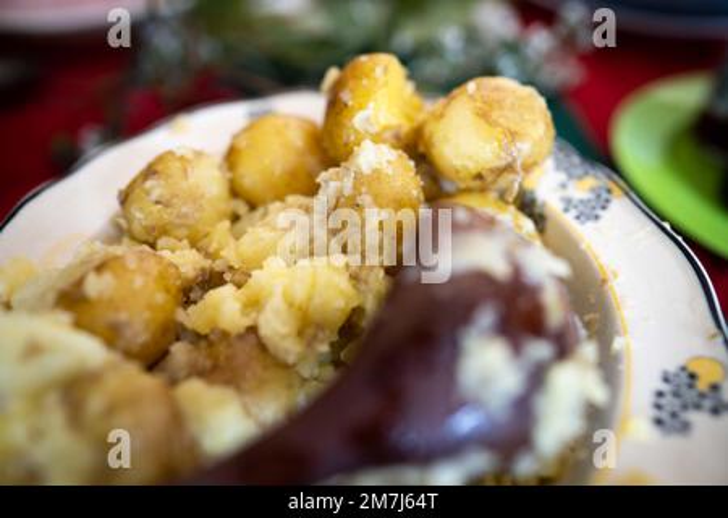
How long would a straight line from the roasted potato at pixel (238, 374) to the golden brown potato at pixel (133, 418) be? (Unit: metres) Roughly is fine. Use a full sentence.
The estimated distance from the golden brown potato at pixel (133, 418) to the roasted potato at pixel (238, 374) is 0.05 metres.

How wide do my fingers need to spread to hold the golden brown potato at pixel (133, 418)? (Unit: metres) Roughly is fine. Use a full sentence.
Edge to edge, the golden brown potato at pixel (133, 418) spans 0.04 metres.

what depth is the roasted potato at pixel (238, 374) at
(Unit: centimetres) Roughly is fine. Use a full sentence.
In this image, the depth of the roasted potato at pixel (238, 374) is roughly 34 centimetres.

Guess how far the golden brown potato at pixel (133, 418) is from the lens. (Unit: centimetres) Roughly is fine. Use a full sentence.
In this image, the depth of the golden brown potato at pixel (133, 418) is roughly 30 centimetres.

